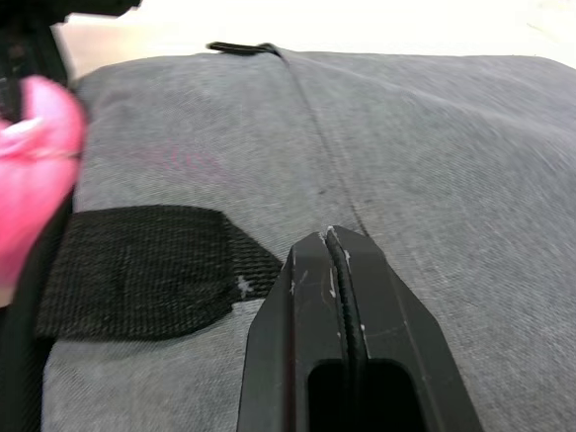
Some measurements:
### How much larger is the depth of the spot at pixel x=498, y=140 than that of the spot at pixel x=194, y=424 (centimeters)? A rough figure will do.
4 cm.

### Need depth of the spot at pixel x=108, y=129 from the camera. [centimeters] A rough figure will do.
13 cm.

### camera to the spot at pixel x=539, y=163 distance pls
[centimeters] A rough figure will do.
12 cm.

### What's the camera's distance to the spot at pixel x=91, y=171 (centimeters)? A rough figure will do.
11 cm.

